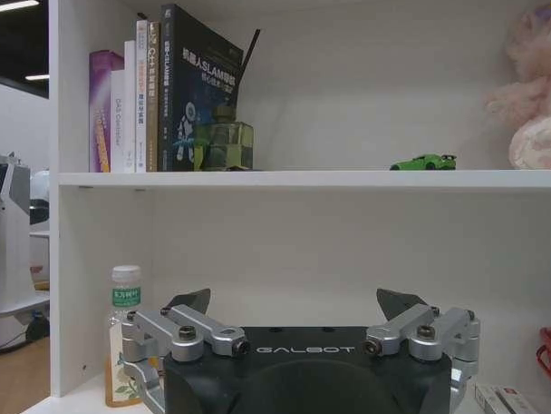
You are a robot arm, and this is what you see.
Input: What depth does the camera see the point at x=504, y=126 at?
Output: 57.4 centimetres
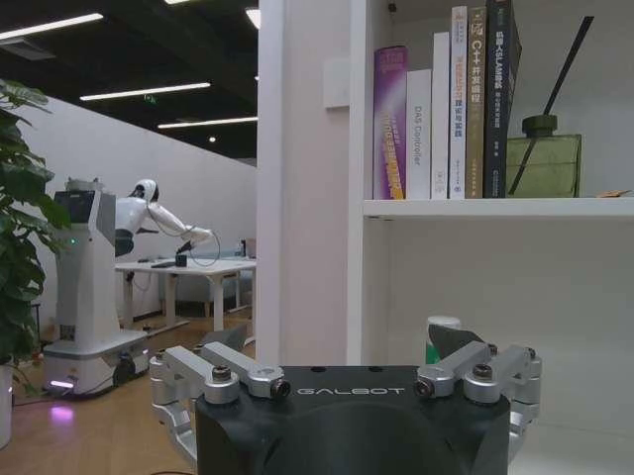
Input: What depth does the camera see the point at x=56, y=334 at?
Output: 236.4 centimetres
